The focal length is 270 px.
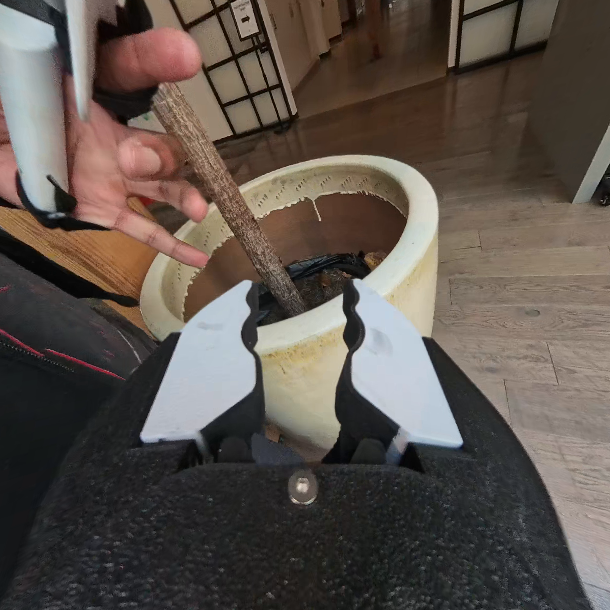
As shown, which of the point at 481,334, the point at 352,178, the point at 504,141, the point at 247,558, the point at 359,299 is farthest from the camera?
the point at 504,141

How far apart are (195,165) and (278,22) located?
5279 millimetres

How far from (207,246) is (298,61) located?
5.696m

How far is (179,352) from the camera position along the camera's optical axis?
0.274ft

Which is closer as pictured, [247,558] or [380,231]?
[247,558]

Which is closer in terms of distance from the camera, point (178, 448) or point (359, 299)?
point (178, 448)

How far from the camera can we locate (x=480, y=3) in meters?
2.397

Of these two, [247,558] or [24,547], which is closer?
[247,558]

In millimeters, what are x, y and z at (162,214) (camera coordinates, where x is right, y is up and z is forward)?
(-1665, 1059, 3063)

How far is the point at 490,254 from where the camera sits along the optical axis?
1302 mm

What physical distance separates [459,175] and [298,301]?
5.729 ft

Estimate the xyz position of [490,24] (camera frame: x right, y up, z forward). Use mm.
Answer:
(1746, 2659, 2482)

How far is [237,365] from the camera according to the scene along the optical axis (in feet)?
0.261

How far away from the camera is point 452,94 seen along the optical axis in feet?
8.408

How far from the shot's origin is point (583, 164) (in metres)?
1.245

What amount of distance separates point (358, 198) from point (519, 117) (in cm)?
227.2

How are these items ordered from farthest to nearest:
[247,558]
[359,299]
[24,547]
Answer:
[24,547]
[359,299]
[247,558]

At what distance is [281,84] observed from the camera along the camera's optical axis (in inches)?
128.36

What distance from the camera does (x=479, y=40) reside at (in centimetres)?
258.0

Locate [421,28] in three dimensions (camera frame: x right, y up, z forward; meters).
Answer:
(1.979, 4.709, 4.452)

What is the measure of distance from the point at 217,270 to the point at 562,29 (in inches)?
90.16

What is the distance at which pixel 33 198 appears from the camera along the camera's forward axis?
0.506ft

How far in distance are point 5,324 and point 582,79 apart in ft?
7.071
